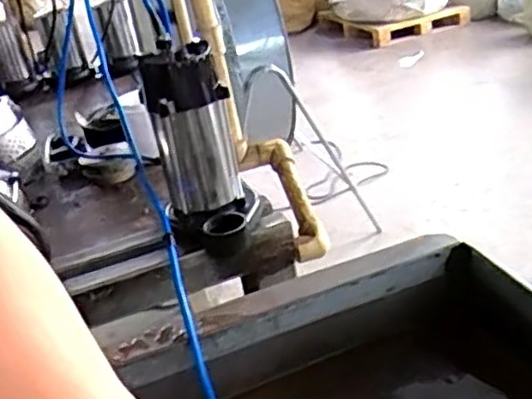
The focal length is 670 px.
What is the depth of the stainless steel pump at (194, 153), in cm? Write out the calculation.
Edges: (161, 40), (207, 223)
Actual size ≈ 22.4 cm
Apparent size = √((207 - 161)² + (223 - 40)²) = 189 px
Depth = focal length · actual size / apparent size = 670 · 22.4 / 189 = 79.4 cm
